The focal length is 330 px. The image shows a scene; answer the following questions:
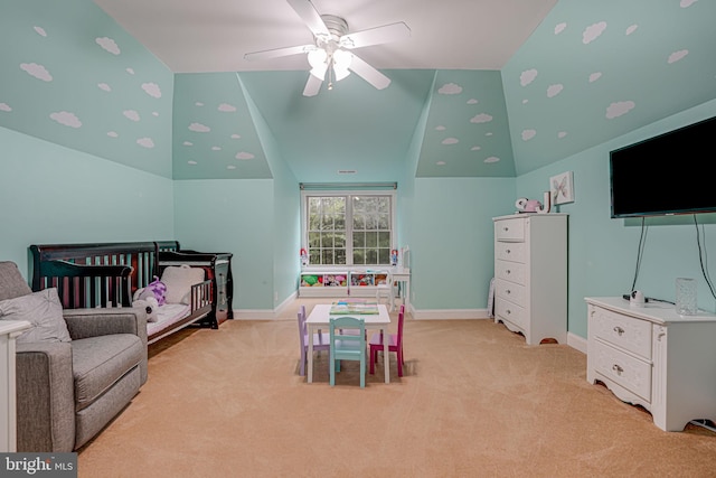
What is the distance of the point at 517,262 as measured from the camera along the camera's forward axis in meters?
3.74

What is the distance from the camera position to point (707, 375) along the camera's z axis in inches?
78.5

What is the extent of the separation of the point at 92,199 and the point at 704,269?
4953mm

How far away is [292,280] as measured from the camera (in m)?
5.88

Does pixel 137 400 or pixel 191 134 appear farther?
pixel 191 134

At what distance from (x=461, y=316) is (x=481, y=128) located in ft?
8.03

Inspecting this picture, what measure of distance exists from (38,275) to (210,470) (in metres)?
2.15

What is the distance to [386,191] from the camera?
21.3ft

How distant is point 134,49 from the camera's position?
2.84m

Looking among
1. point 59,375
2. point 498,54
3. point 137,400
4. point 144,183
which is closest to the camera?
point 59,375

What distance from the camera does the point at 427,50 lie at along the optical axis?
3.04 metres

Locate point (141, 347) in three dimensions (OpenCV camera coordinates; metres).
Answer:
(-1.57, 0.79, 2.41)

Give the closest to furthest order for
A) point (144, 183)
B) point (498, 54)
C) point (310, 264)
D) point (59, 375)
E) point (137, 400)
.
1. point (59, 375)
2. point (137, 400)
3. point (498, 54)
4. point (144, 183)
5. point (310, 264)

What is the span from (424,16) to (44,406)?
3.37m

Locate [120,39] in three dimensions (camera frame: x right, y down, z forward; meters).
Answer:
(-1.91, -1.60, 2.67)

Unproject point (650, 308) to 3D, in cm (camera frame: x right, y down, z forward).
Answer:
(199, 47, 225)

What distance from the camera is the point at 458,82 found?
3494 millimetres

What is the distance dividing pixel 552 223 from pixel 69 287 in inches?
178

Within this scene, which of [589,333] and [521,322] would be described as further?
[521,322]

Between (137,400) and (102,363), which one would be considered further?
(137,400)

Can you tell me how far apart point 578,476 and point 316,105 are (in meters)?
3.92

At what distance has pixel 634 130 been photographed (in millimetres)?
2676

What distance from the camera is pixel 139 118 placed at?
338 cm
